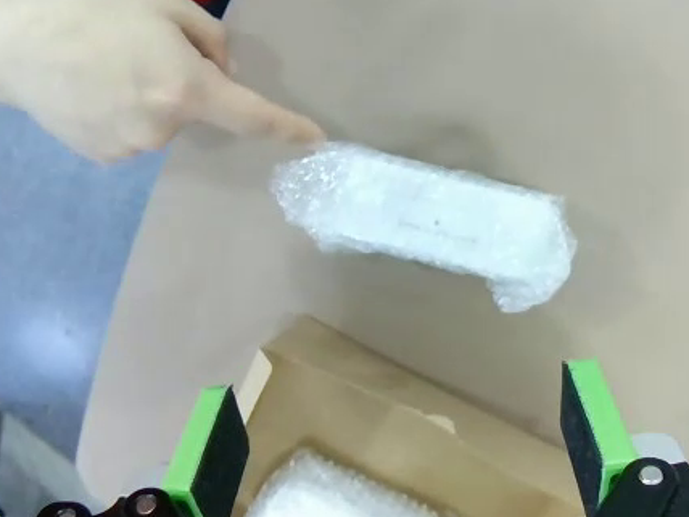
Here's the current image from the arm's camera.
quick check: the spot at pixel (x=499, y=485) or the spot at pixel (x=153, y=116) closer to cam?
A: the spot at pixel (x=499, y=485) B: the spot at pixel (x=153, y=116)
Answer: B
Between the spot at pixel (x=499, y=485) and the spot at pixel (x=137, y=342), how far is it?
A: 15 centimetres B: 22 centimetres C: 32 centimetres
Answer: C
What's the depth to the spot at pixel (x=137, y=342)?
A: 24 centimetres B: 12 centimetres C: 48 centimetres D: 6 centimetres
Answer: C
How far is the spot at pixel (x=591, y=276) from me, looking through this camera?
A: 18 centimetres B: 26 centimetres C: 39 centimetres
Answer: C
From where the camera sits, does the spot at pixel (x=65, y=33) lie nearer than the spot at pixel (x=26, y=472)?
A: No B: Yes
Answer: B
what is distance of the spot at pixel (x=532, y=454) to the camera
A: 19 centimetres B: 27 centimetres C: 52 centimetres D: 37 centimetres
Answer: D
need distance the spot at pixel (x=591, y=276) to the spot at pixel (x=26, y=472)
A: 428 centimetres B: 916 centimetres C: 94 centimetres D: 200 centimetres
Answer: D
